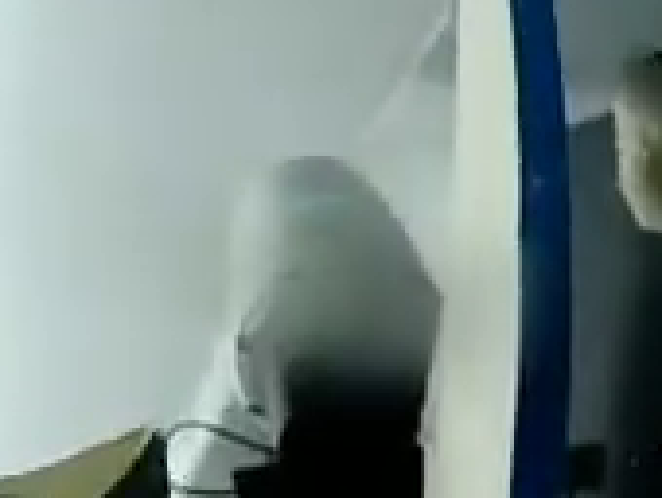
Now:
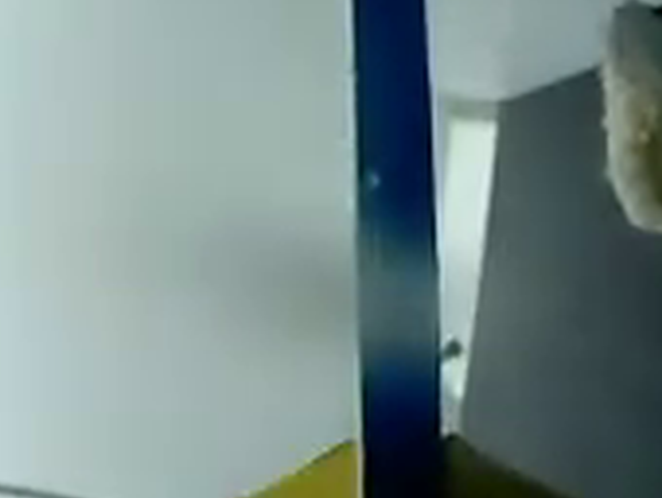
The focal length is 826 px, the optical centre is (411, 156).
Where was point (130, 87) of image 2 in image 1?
[159, 139]
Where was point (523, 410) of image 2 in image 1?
hidden
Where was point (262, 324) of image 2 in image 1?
hidden
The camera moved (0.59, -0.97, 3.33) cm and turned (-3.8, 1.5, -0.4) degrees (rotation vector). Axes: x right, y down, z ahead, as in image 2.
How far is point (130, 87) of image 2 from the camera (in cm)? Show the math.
Same point in image 1: (159, 139)
Lens distortion: too large to triangulate
Estimated depth ≈ 149.4 cm
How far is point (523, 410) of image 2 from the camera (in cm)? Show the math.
Same point in image 1: hidden, so can't triangulate
Estimated depth ≈ 56.6 cm
